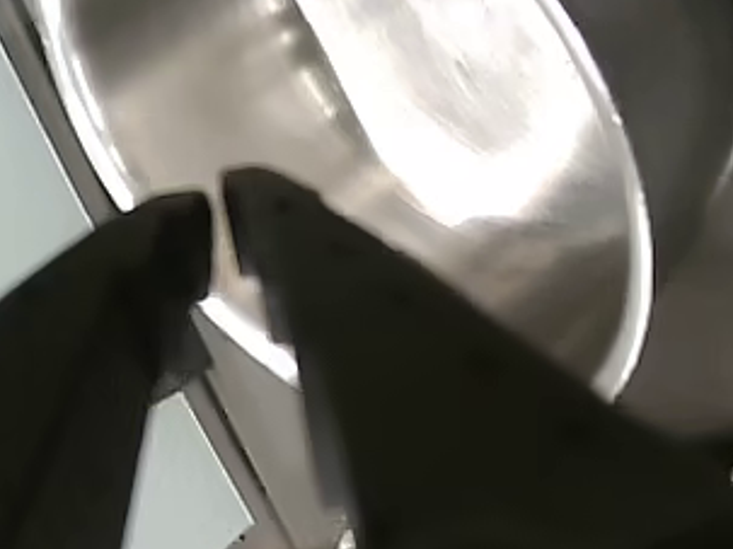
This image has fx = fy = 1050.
**Question:** The surface at <627, 76> — depth?
**Answer:** 210 mm

**Question:** Am I right that the saucepan at <354, 51> is closer to the camera than the surface at <637, 85>, or not? True or false?
**Answer:** false

**Question:** Need depth of the surface at <168, 37> from the camera.
**Answer:** 358 mm

**Question:** When you look at this picture and think about how far things are from the camera, which would you say is nearer, the surface at <231, 453> or the surface at <214, 139>?
**Answer:** the surface at <214, 139>

**Question:** Let me check the distance from the saucepan at <354, 51> to the surface at <231, 453>.
**Answer:** 358 mm

**Question:** Which of the surface at <376, 126> and the surface at <637, 54> is at the greater distance from the camera?
**Answer:** the surface at <376, 126>

